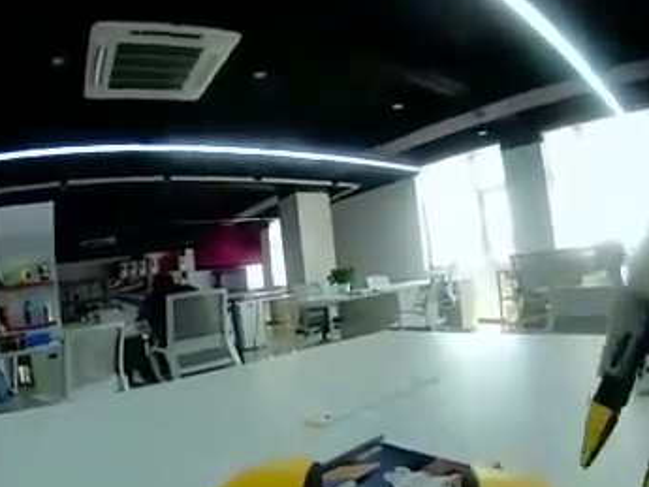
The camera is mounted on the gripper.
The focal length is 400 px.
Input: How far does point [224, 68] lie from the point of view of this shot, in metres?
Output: About 2.79 m
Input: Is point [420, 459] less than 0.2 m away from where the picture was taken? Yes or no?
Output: No
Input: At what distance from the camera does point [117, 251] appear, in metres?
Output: About 5.07 m
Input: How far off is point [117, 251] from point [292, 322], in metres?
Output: About 2.70 m
